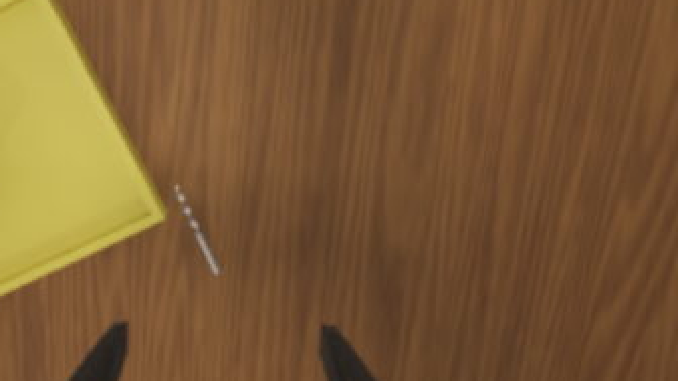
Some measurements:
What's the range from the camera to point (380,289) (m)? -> 0.31m.
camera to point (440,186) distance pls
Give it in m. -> 0.30m.
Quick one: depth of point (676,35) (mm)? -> 304mm.
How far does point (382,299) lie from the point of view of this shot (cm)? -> 31cm.
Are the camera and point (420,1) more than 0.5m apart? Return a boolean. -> False
